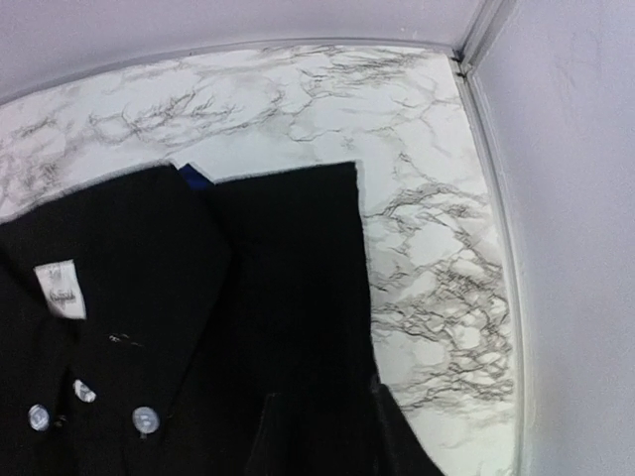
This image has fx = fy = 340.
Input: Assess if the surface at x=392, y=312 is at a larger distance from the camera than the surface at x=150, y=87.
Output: no
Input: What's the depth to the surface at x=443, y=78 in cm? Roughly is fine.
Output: 37
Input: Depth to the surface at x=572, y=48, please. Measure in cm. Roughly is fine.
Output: 23
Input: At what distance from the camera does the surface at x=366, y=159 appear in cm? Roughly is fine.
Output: 34
